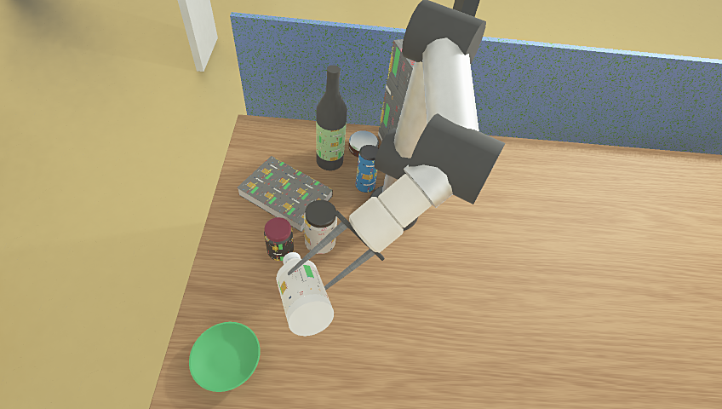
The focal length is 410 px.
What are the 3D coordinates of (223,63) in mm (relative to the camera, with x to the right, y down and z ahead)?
(-843, -864, 2529)

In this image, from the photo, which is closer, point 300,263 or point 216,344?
point 300,263

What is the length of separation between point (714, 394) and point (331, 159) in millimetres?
1001

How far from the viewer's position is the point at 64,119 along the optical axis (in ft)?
7.009

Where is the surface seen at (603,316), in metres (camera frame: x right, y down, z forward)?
(0.558, 0.258, 0.951)

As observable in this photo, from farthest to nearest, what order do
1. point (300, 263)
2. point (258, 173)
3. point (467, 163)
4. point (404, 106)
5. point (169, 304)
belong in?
point (169, 304) → point (258, 173) → point (404, 106) → point (300, 263) → point (467, 163)

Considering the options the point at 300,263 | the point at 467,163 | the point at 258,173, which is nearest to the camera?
the point at 467,163

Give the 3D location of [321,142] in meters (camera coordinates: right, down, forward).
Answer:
(-0.102, -0.160, 1.066)

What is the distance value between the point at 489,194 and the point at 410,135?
0.421m

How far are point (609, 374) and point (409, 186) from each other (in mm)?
653

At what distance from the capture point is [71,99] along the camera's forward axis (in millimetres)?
2229

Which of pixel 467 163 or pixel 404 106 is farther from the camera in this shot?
pixel 404 106

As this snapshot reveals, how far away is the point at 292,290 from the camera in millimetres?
604

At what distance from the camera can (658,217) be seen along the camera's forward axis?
1145mm

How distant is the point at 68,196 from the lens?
6.105 feet

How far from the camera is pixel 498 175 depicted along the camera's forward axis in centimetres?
118.8

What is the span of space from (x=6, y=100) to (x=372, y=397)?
251.8cm

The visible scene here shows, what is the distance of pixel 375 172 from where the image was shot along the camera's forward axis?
41.22 inches

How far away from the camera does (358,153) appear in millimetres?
1163

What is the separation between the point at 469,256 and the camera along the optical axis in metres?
1.015

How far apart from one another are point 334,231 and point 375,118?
33.59 inches

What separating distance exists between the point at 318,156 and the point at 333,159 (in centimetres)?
4.2

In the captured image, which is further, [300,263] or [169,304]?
[169,304]
